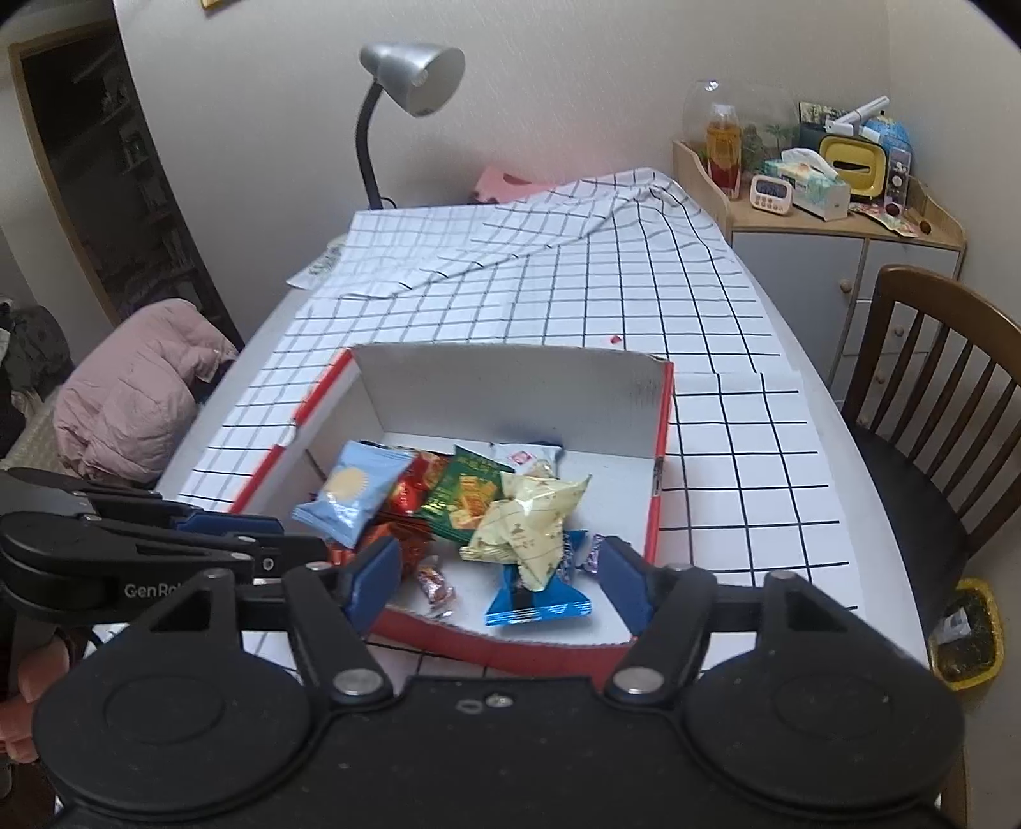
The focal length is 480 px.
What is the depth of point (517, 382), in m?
0.394
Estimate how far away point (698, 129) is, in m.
0.770
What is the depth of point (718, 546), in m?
0.335
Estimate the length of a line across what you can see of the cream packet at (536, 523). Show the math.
True size ≈ 5.3 cm
Edges: (492, 503), (563, 536)
Size in pixels = √((563 - 492)² + (536 - 503)²) = 78 px
